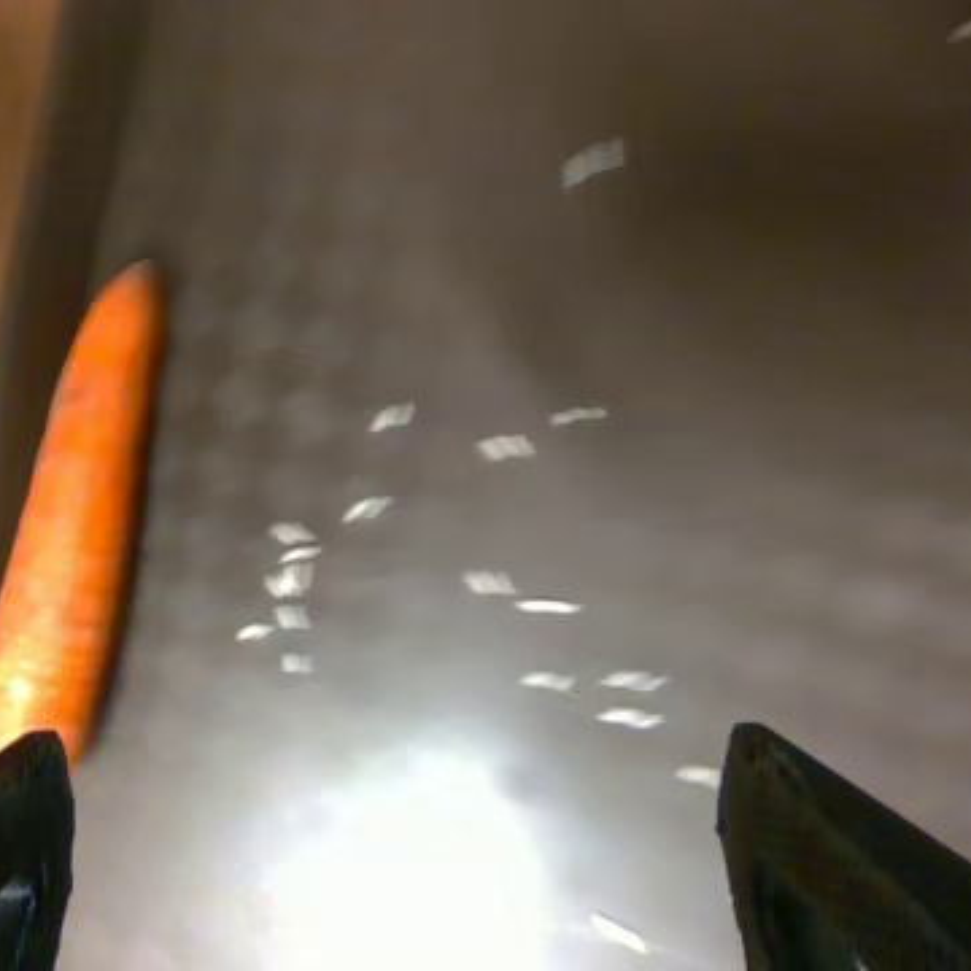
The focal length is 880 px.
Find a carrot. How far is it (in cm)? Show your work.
Location: (44, 659)
Endpoints: (23, 511), (129, 542)
Span in the image = √((129 − 23)² + (542 − 511)²) = 110 px
True span ≈ 2.5 cm
Distance = focal length × true span ÷ span in the image = 880 × 2.5 ÷ 110 = 20.0 cm
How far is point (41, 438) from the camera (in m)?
0.223
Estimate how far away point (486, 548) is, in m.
0.199
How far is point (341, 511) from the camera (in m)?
0.206
